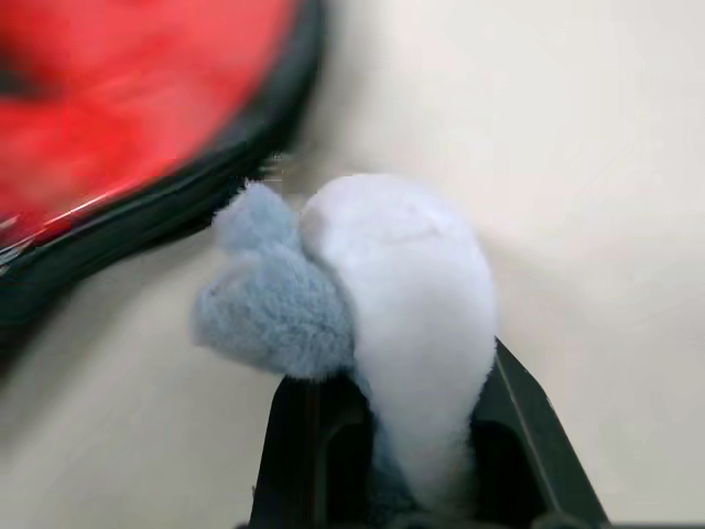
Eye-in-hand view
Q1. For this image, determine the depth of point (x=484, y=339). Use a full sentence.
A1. The range from the camera to point (x=484, y=339) is 0.063m.

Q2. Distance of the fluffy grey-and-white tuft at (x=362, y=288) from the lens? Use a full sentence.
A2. Relative to the camera, the fluffy grey-and-white tuft at (x=362, y=288) sits at a depth of 0.060m.

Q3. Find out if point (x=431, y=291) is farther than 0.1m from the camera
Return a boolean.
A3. false

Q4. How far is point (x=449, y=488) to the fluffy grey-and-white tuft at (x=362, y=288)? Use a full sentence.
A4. distance from point (x=449, y=488) to the fluffy grey-and-white tuft at (x=362, y=288) is roughly 0.032m

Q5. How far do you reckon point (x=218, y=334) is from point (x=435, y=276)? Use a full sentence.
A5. In the real scene, point (x=218, y=334) and point (x=435, y=276) are separated by 0.032m, point to point.

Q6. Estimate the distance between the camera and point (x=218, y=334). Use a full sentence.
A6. Judging by eye, point (x=218, y=334) is 0.063m from the camera.

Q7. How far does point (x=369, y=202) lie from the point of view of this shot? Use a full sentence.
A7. The photo places point (x=369, y=202) at a depth of 0.070m.

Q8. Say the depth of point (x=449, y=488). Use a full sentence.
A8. The camera is separated from point (x=449, y=488) by 0.062m.

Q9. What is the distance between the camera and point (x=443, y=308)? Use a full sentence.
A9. Point (x=443, y=308) appears at a camera distance of 0.060m.

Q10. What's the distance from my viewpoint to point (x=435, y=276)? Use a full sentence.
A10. Point (x=435, y=276) is at a depth of 0.061m.

